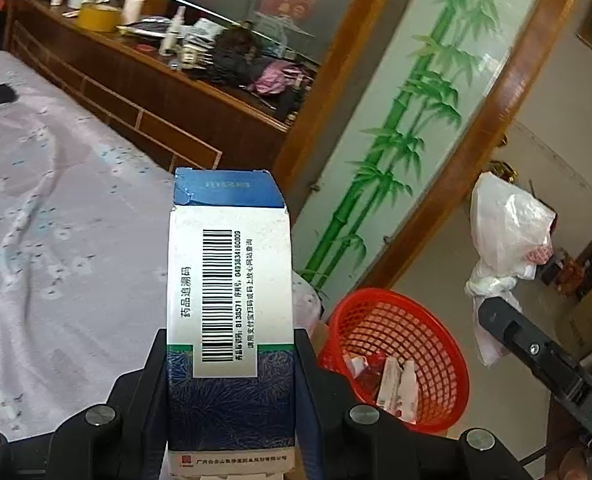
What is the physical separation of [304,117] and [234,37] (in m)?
0.270

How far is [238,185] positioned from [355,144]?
70.5 cm

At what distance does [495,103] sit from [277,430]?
1.845ft

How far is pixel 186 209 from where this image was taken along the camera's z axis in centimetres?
9.9

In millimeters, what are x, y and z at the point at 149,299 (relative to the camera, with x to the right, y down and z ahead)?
(-152, 63, 386)

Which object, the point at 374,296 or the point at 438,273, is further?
the point at 438,273

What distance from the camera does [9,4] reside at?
93.2 centimetres

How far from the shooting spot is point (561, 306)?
3250 millimetres

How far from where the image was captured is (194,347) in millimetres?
89

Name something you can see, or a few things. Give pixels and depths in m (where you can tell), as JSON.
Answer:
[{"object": "bag", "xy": [511, 230], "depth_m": 0.180}, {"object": "cluttered wooden sideboard", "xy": [172, 72], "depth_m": 0.683}, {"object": "red mesh basket", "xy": [416, 325]}]

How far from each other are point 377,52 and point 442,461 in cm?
69.8

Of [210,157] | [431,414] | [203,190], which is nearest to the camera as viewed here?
[203,190]

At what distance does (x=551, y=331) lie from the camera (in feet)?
8.943

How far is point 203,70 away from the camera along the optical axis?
0.670 m

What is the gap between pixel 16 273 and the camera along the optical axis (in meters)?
0.321

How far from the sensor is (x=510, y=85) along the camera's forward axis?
47.4 centimetres

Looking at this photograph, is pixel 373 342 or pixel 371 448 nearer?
pixel 371 448

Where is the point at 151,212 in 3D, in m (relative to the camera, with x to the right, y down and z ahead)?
(-0.189, -0.037, 0.485)
